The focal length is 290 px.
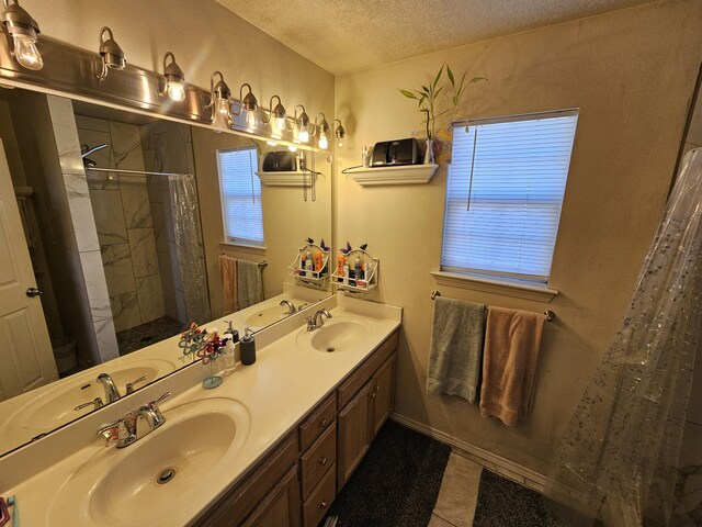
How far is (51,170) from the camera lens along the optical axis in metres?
0.86

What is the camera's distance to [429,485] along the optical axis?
5.50ft

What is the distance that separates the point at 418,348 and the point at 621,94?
1642 millimetres

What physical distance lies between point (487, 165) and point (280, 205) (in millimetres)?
1213

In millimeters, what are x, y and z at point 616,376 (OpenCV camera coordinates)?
(1169, 494, 1262)

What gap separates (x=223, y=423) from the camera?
1091mm

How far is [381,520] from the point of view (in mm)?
1480

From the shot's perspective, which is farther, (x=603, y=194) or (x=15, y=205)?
(x=603, y=194)

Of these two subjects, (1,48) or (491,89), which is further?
(491,89)

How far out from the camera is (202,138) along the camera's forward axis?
127cm

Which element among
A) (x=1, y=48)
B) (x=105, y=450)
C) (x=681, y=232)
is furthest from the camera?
(x=681, y=232)

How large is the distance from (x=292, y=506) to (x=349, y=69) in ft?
7.53

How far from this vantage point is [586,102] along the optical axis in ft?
4.28

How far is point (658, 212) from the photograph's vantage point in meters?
1.25

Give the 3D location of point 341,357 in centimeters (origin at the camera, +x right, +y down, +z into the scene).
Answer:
(-5, 49, 149)

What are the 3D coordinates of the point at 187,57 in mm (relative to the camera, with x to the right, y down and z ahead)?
(-654, -821, 1146)

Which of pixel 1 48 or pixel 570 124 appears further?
pixel 570 124

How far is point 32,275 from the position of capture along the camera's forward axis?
2.79 ft

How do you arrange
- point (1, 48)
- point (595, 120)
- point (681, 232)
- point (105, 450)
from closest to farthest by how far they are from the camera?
point (1, 48) < point (105, 450) < point (681, 232) < point (595, 120)

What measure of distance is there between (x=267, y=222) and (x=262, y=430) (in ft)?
3.52

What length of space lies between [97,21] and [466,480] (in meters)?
2.67

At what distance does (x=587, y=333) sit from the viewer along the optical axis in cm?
145

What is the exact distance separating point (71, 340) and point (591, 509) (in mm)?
2322
